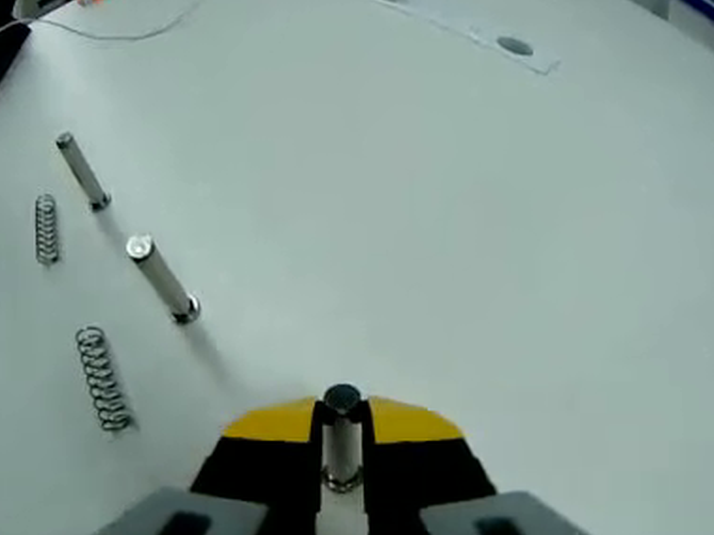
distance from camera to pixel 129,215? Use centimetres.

About 21.5 cm

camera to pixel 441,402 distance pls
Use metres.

About 0.171 m

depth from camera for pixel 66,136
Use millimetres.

About 169 mm

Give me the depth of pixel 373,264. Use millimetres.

About 207 mm

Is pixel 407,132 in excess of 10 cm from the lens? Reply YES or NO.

YES

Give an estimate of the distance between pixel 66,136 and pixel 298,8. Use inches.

About 12.4 in

